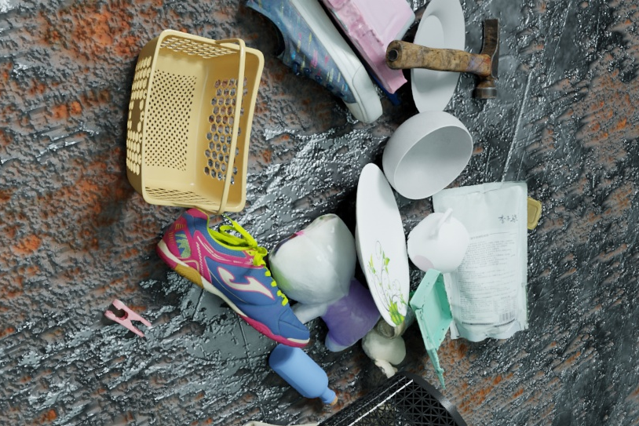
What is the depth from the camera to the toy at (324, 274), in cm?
101.2
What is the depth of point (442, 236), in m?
1.051
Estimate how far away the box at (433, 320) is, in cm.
111.1
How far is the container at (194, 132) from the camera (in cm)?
79.7
